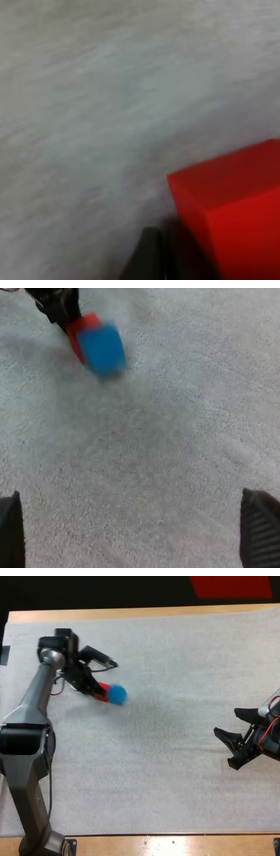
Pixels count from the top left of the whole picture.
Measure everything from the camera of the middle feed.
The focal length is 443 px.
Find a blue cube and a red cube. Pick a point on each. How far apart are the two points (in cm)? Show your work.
Blue cube: pixel (103, 349), depth ≈ 48.5 cm
Red cube: pixel (81, 328), depth ≈ 50.5 cm
Offset in the image plane ≈ 3.6 cm
Depth offset = 50.5 - 48.5 = 2.0 cm
Total distance = √(offset in the image plane² + depth offset²) = √(3.6² + 2.0²) = 4.1 cm
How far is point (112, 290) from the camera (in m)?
0.63
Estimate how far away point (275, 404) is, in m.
0.47
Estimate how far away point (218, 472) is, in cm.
42.8
